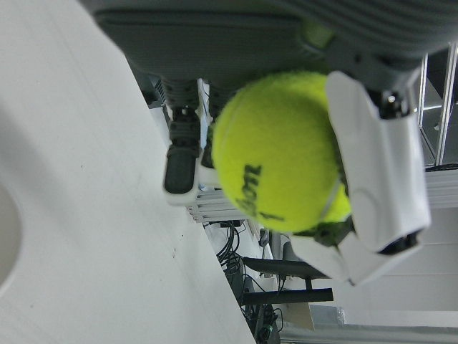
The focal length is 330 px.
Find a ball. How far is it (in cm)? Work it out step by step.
Location: (274, 148)
Edges: (261, 79), (290, 231)
Span in pixels = √((290 - 261)² + (231 - 79)²) = 155 px
Real span ≈ 5.2 cm
Depth = focal length × real span / span in pixels = 330 × 5.2 / 155 = 11.1 cm
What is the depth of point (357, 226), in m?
0.092
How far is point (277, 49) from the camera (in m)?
0.088
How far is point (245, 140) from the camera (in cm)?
10.6
